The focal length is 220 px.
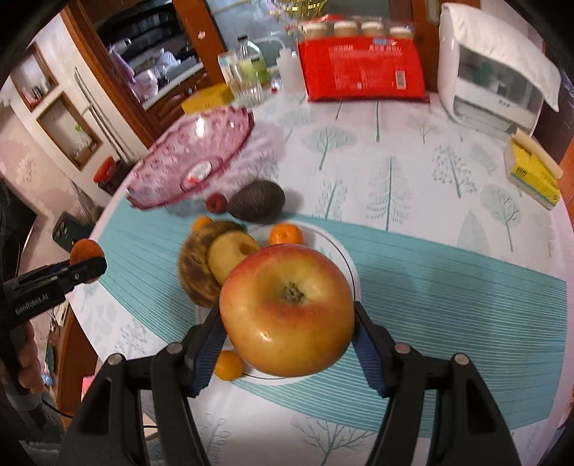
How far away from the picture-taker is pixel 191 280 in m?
0.198

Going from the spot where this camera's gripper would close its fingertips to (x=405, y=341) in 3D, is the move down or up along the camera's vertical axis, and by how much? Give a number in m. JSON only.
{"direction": "down", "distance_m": 0.063}

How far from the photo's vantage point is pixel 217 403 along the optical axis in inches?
7.87

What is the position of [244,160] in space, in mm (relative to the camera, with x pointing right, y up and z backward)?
(-81, 160, -379)

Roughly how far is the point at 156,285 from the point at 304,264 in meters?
0.297

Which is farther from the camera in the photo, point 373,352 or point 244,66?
point 244,66

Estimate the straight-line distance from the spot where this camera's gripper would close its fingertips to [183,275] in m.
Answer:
0.128

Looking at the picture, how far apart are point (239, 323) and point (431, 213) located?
282 millimetres

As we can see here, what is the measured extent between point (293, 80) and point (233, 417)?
71.0cm

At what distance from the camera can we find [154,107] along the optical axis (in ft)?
3.437

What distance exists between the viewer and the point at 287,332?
0.248 ft

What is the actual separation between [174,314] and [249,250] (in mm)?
153

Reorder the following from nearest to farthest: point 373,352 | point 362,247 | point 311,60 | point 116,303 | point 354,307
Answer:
point 373,352 < point 354,307 < point 362,247 < point 116,303 < point 311,60

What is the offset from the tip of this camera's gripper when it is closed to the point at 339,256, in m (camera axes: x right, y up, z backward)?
(0.060, 0.025, -0.125)

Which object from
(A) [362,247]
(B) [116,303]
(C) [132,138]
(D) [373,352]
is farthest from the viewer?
(C) [132,138]

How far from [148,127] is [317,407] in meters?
1.532

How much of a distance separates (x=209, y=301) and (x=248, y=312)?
0.132 metres

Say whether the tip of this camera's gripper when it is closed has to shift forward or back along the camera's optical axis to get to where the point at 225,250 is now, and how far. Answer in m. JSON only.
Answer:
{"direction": "forward", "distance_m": 0.087}

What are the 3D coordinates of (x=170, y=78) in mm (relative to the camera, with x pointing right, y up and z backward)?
(-859, 1230, -1068)

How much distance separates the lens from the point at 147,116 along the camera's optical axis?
0.973m

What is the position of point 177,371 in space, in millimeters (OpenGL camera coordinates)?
(-39, -43, -60)

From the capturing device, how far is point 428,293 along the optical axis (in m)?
0.207

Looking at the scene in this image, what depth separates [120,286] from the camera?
315mm

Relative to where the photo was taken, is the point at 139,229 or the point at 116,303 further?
the point at 139,229

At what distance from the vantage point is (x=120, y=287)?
1.032 ft

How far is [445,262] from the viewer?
8.50 inches

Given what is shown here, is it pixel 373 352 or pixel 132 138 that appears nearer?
pixel 373 352
